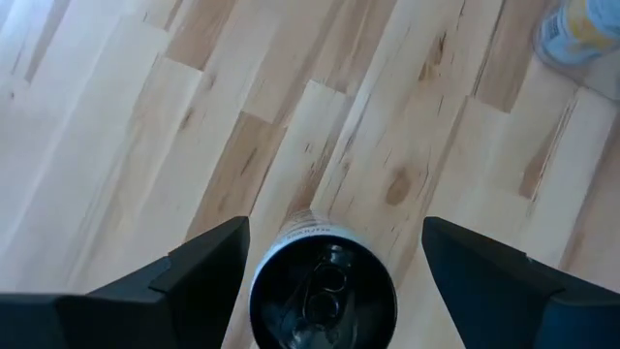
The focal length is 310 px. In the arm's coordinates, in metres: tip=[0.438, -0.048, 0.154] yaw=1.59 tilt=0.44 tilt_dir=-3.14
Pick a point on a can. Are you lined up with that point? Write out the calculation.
Can: at (322, 289)
Spot straight below the gripper: (339, 230)
Gap right in the picture ≈ -0.006 m
Gap up in the picture ≈ -0.021 m
Picture right, in the arm's axes = (cos(yaw), sin(yaw)) = (cos(1.59), sin(1.59)) = (-0.019, 1.000)
Picture up, in the arm's axes = (-sin(yaw), cos(yaw)) = (-1.000, -0.019)
Move = gap right · picture right + gap up · picture up = -0.006 · (-0.019, 1.000) + (-0.021) · (-1.000, -0.019) = (0.021, -0.006) m
New position = tip + move = (0.438, -0.048) + (0.021, -0.006) = (0.459, -0.054) m
Length of the move = √(0.021² + (-0.006)²) = 0.022 m
Lined up (within 0.02 m)? 0.022 ≥ 0.02, so no
